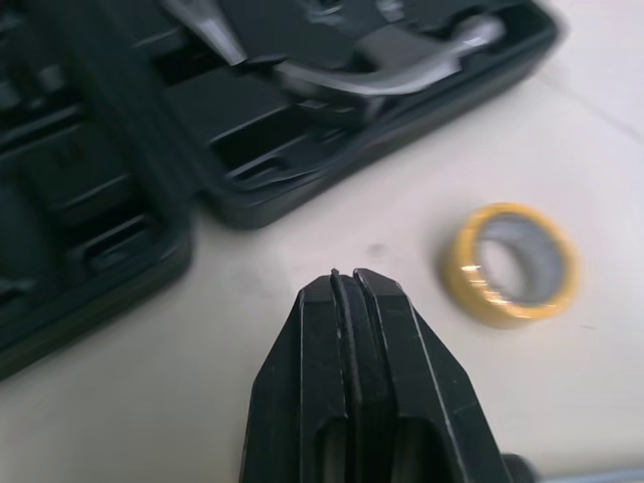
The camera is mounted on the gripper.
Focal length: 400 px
<question>Check if the spot at 237,73 is closer to camera than the spot at 320,327.
A: Yes
B: No</question>
<answer>B</answer>
<question>Give the depth of the spot at 393,104 relative to the camera.
A: 0.077 metres
B: 0.038 metres
C: 0.019 metres
D: 0.153 metres</question>
<answer>D</answer>
<question>Depth reading at the spot at 569,298?
A: 0.131 metres
B: 0.280 metres</question>
<answer>A</answer>
<question>Give me the depth of the spot at 347,118.
A: 0.151 metres
B: 0.224 metres
C: 0.330 metres</question>
<answer>A</answer>
<question>Where along the depth axis is the spot at 429,281, counting from the camera?
A: 0.080 metres
B: 0.047 metres
C: 0.137 metres
D: 0.028 metres</question>
<answer>C</answer>
<question>What's the camera depth reading for the spot at 521,46?
A: 0.082 metres
B: 0.380 metres
C: 0.821 metres
D: 0.176 metres</question>
<answer>D</answer>
<question>Measure how far the spot at 237,73 and the spot at 320,327 are from each other.
A: 0.174 metres
B: 0.118 metres</question>
<answer>B</answer>
